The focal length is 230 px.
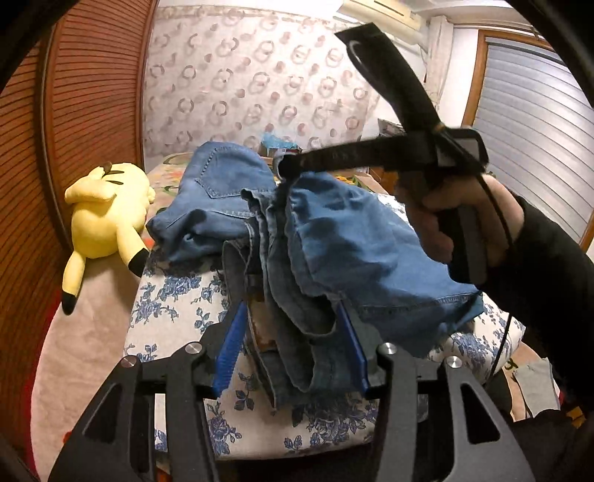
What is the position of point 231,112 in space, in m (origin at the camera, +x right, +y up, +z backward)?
(-0.528, 1.202, -1.710)

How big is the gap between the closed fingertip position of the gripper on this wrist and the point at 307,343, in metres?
0.046

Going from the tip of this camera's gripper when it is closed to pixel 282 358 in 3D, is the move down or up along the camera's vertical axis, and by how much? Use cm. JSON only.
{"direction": "down", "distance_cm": 4.4}

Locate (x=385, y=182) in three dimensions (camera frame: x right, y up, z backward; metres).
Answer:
(0.921, 0.649, -2.048)

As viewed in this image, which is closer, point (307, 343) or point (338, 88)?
point (307, 343)

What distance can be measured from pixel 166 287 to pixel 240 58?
206.7 centimetres

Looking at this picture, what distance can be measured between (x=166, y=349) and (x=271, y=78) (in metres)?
2.127

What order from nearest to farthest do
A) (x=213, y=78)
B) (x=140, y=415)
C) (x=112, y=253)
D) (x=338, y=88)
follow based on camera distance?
(x=140, y=415), (x=112, y=253), (x=213, y=78), (x=338, y=88)

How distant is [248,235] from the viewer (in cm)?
25.4

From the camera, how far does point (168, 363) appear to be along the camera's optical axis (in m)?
0.070

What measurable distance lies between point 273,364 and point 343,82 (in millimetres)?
2279

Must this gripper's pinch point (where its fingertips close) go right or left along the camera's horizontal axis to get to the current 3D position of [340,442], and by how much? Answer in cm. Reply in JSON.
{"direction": "right", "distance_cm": 4.0}

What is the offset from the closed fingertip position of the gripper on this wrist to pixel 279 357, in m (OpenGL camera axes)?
(-0.009, -0.048, -0.030)

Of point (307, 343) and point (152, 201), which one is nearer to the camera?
point (307, 343)

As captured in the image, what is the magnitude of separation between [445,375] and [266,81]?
217.2cm

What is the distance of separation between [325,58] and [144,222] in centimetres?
202.8

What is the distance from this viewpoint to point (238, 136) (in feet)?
6.122

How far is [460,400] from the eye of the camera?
0.146 feet

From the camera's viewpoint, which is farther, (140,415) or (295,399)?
(295,399)

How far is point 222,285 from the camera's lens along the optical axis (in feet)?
0.798

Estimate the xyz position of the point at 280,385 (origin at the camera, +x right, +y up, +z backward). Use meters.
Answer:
(-0.008, -0.096, -0.141)

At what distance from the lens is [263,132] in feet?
6.214

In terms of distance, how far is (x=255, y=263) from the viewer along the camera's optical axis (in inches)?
8.49

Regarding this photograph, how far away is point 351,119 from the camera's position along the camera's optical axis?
1.913 metres

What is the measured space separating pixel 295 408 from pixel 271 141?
2.054m

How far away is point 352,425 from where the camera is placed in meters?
0.143

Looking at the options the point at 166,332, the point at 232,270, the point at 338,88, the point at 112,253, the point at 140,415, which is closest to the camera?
the point at 140,415
